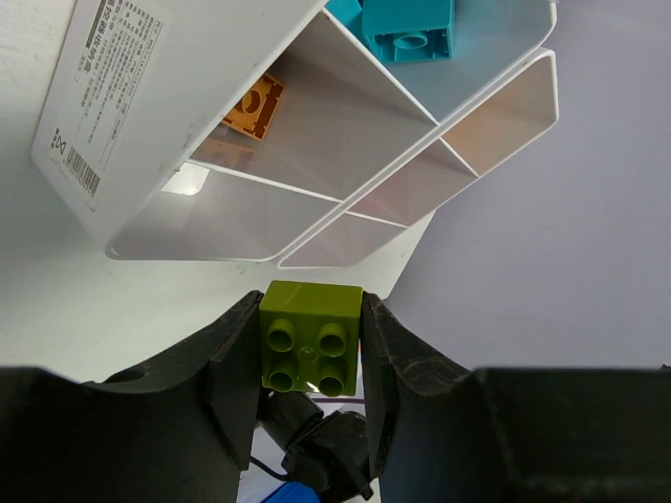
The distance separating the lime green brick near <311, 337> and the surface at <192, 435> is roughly 6 cm.
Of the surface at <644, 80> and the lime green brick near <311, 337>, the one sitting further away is the surface at <644, 80>.
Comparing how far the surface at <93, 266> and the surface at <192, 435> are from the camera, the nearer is the surface at <192, 435>.
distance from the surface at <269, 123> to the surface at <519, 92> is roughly 13 cm
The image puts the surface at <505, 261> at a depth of 60 cm.
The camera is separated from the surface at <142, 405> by 5 cm.
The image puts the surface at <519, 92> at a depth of 22 cm.
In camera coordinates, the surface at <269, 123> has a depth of 22 cm.
